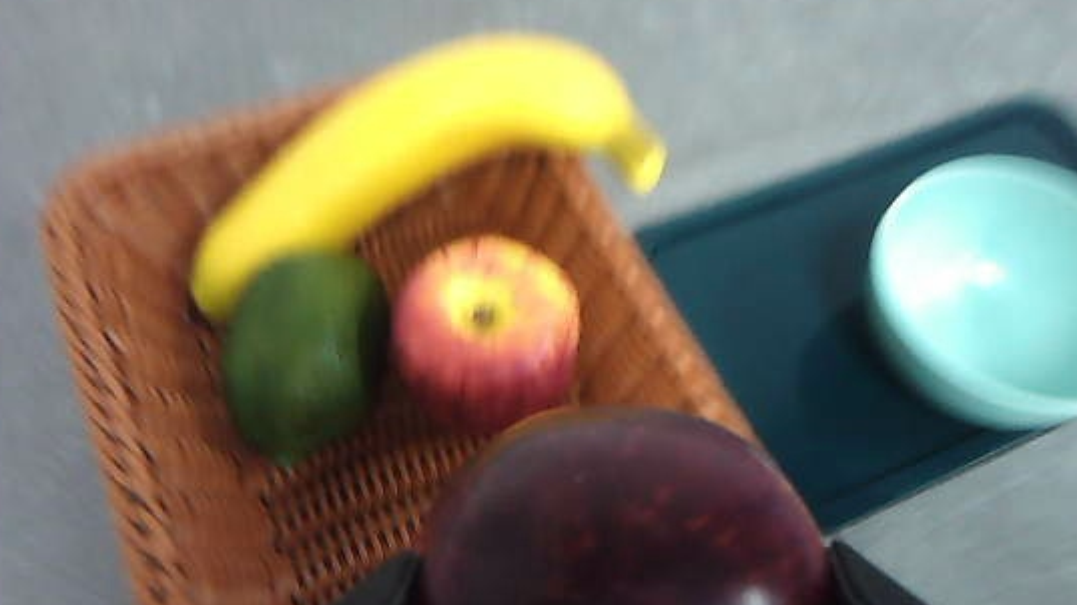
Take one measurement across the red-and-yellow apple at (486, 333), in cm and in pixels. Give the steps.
Actual size ~ 6.5 cm
Opposite edges: (392, 333), (578, 333)
Size in the image = 578 - 392 = 186 px
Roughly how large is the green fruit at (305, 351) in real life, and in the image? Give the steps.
Actual size ~ 7.3 cm
Opposite edges: (305, 253), (305, 453)
Size in the image = 453 - 253 = 200 px
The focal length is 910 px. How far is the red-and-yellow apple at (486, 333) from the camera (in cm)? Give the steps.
Distance = focal length * actual size / size in the image = 910 * 6.5 / 186 = 31.8 cm
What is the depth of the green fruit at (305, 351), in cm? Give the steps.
Distance = focal length * actual size / size in the image = 910 * 7.3 / 200 = 33.2 cm
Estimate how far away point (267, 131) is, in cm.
36.6
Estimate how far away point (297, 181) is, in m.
0.349
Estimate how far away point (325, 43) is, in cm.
47.4
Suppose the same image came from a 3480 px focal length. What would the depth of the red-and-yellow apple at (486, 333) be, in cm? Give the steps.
Distance = focal length * actual size / size in the image = 3480 * 6.5 / 186 = 121.6 cm
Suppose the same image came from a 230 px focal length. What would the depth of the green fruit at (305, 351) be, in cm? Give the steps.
Distance = focal length * actual size / size in the image = 230 * 7.3 / 200 = 8.4 cm
